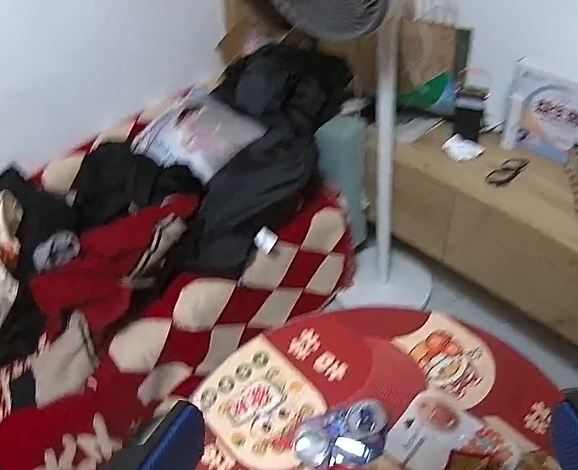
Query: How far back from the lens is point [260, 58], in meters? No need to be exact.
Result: 1.08 m
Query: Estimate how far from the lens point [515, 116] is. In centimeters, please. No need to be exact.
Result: 95 cm
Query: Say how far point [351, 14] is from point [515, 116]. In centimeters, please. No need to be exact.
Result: 55 cm
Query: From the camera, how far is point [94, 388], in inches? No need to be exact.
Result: 30 in
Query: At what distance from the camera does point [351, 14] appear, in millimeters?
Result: 663 mm
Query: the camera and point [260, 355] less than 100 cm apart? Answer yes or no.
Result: Yes
